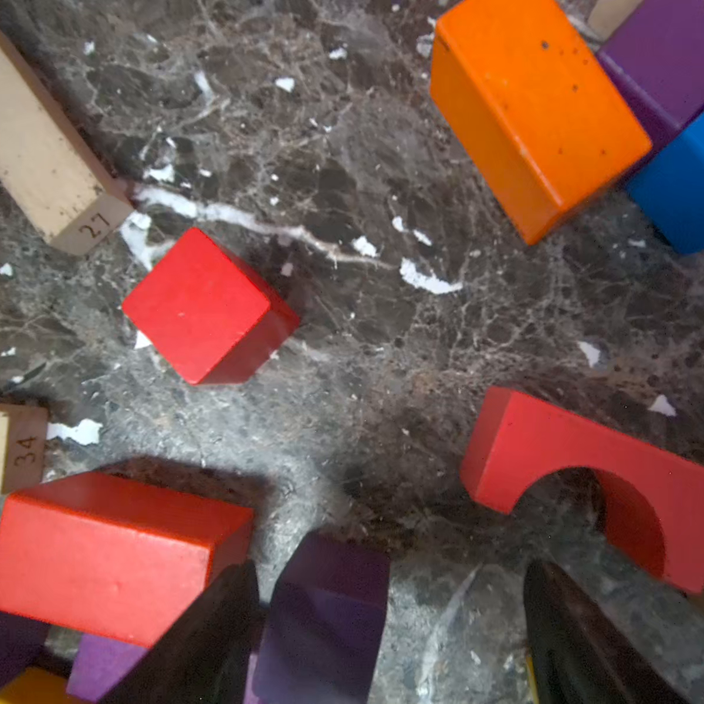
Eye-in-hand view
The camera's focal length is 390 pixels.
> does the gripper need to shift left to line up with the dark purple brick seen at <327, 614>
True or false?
True.
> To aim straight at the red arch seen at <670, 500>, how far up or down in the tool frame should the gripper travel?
Up by 14 millimeters.
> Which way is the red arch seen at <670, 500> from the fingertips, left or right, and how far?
Right by 72 millimeters.
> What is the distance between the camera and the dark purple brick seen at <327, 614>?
103 millimeters.
